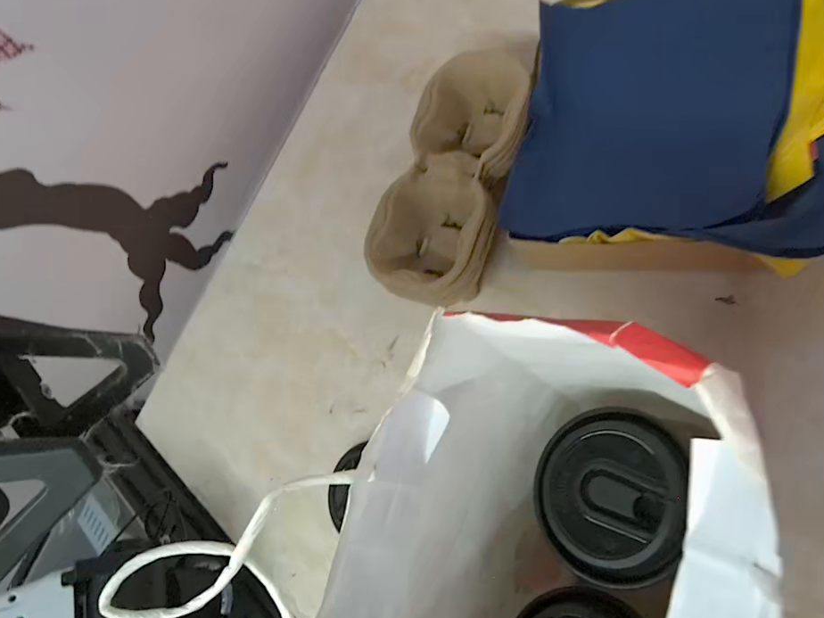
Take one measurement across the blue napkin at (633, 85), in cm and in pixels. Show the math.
True size: about 18.7 cm
Opposite edges: (539, 74), (788, 104)
Size in pixels = sqrt((788 - 539)^2 + (104 - 74)^2) = 251 px
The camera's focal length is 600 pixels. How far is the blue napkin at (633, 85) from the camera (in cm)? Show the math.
Distance = focal length * true size / size in pixels = 600 * 18.7 / 251 = 44.7 cm
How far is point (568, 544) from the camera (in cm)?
31.2
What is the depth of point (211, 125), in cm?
73.3
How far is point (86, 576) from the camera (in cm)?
48.5
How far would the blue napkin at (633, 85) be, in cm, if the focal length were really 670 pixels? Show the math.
Distance = focal length * true size / size in pixels = 670 * 18.7 / 251 = 49.9 cm
